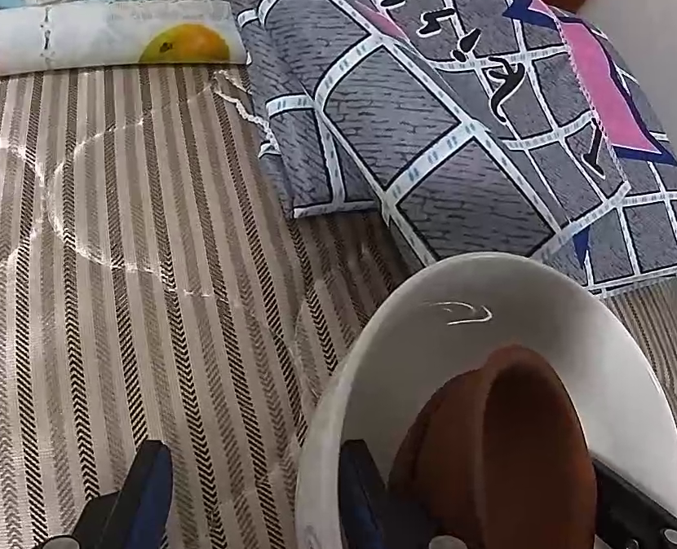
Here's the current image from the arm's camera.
### So how far away from us is the point at <624, 394> in this picture? Measure in cm. A rough figure will do. Spell it out.
Thirteen centimetres

### So how far away from us is the point at <439, 510> in this picture? Measure in cm. A rough figure will do. Spell it out.
Nine centimetres

### So how far away from us is the point at <503, 298> in this picture? Measure in cm. A rough figure will do. Spell it out.
Fourteen centimetres

